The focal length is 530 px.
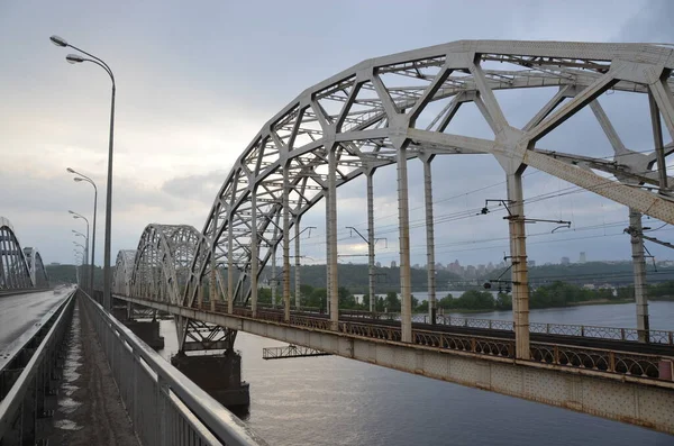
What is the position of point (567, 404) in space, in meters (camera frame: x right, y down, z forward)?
(6.65, 5.24, 15.22)

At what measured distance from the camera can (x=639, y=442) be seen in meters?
32.0

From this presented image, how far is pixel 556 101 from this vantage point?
24531 mm

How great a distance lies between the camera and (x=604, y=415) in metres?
14.4

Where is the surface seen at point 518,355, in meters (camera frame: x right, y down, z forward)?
(5.89, 4.30, 17.16)

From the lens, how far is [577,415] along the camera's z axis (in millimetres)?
38938

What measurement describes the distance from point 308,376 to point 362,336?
31333 mm

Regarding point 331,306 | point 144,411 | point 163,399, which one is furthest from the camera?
point 331,306

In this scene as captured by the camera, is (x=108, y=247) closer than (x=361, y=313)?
Yes

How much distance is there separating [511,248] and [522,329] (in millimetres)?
3118

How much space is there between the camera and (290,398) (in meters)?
45.1

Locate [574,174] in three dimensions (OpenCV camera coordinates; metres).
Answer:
(7.69, -1.56, 17.11)

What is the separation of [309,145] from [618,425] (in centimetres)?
2788

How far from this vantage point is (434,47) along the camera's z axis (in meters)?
23.8

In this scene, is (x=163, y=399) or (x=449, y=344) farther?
(x=449, y=344)

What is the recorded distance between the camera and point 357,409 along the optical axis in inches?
1570

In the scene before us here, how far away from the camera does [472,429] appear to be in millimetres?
34312

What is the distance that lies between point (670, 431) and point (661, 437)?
24474 millimetres

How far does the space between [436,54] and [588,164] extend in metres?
8.80

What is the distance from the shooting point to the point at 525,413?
38625 mm

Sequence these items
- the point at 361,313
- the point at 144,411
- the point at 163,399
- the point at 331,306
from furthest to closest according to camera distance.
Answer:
the point at 361,313 → the point at 331,306 → the point at 144,411 → the point at 163,399

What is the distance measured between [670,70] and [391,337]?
1423 cm

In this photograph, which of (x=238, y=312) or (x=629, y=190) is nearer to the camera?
(x=629, y=190)
